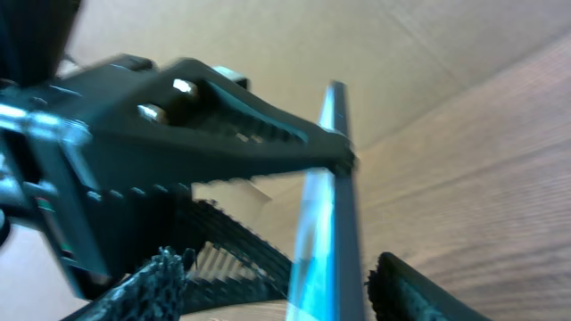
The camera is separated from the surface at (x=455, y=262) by 11.1 inches.
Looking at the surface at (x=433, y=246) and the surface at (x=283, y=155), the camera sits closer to the surface at (x=283, y=155).
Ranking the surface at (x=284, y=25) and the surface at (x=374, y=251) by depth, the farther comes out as the surface at (x=284, y=25).
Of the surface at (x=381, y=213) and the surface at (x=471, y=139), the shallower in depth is the surface at (x=471, y=139).
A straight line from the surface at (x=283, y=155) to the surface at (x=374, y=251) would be 14.0 inches long.
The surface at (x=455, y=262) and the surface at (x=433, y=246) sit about 1.3 inches from each other.
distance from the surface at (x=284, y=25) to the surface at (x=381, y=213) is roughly 13.2 inches
